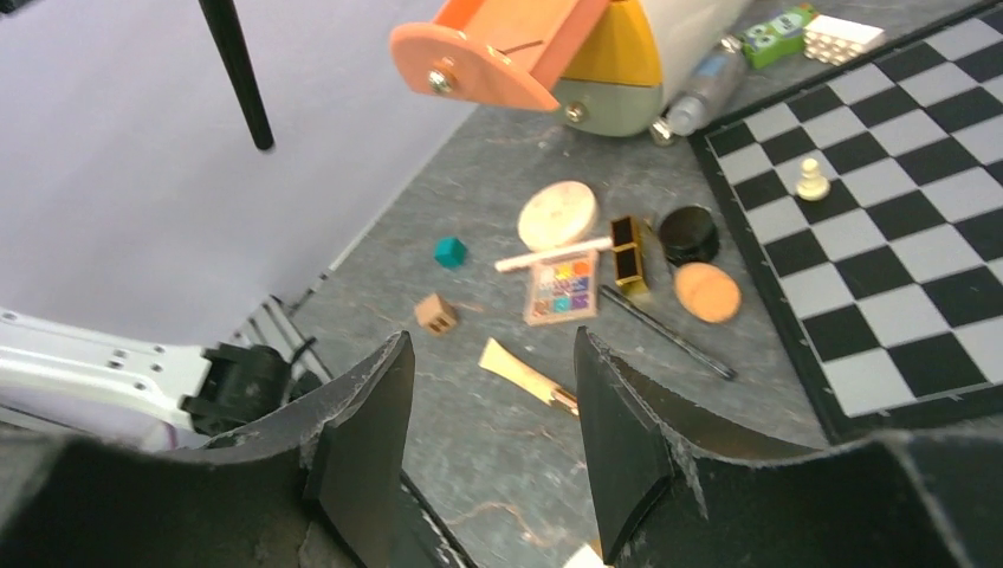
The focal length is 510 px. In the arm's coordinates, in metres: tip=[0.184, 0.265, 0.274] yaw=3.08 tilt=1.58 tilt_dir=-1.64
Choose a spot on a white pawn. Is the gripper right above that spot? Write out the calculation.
White pawn: pixel (813, 184)
Spot straight below the gripper: (696, 536)
Offset right in the image ≈ 0.148 m
Offset up in the image ≈ 0.226 m
Image right, in the arm's axes = (cos(yaw), sin(yaw)) = (cos(3.08), sin(3.08)) = (-0.998, 0.062)
Image up, in the arm's axes = (-sin(yaw), cos(yaw)) = (-0.062, -0.998)
Move = offset right * image right + offset up * image up = 0.148 * (-0.998, 0.062) + 0.226 * (-0.062, -0.998) = (-0.162, -0.216) m
Goal = tip + move = (0.184, 0.265) + (-0.162, -0.216) = (0.022, 0.049) m
Length of the move = sqrt((-0.162)^2 + (-0.216)^2) = 0.270 m
Lined up (within 0.02 m)? 0.270 >= 0.02, so no
